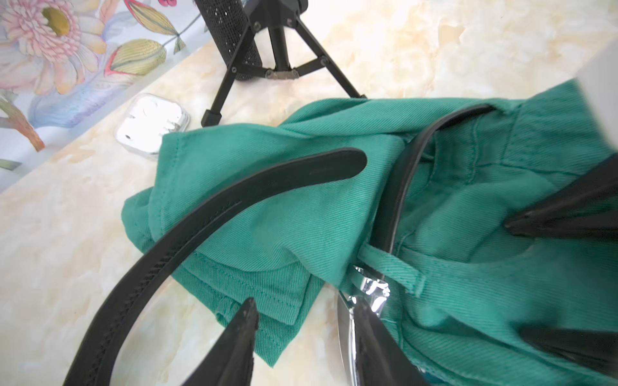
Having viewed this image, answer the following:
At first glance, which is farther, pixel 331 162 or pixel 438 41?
pixel 438 41

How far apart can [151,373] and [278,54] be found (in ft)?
0.888

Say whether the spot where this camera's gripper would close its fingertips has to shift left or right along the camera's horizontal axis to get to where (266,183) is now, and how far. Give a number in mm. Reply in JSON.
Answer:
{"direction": "left", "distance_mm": 27}

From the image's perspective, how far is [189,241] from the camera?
0.462 ft

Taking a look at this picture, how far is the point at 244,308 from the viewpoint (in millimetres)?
85

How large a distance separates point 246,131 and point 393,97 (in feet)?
0.533

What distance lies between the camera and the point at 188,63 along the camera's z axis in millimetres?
263

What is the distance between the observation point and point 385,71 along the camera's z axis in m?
0.244

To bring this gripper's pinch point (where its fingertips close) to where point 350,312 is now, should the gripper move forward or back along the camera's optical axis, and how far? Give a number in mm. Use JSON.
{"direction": "forward", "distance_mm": 49}

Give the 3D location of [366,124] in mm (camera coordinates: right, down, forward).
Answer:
(48, -47, 170)

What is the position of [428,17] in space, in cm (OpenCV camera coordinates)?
(15.0, -19.5, 26.4)

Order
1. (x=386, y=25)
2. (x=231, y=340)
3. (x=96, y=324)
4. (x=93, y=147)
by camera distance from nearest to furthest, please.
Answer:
(x=231, y=340) < (x=96, y=324) < (x=93, y=147) < (x=386, y=25)

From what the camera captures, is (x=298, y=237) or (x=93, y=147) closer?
(x=298, y=237)

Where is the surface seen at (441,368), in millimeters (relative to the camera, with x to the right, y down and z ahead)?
(73, 90, 116)

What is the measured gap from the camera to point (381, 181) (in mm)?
164

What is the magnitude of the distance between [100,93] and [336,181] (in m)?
0.309

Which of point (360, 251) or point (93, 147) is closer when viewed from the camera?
point (360, 251)

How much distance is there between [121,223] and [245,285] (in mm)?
138

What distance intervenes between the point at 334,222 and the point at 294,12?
0.150 metres

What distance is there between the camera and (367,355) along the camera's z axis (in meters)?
0.078

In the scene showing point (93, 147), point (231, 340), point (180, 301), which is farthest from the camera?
point (93, 147)

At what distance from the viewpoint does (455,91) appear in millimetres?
231

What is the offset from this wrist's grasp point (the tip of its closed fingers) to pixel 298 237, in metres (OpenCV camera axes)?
(-0.005, -0.019, 0.055)

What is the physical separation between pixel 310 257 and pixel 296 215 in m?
0.029

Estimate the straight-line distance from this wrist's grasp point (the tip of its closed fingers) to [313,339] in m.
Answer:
0.096

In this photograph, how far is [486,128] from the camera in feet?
0.496

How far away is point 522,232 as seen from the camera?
13.0 centimetres
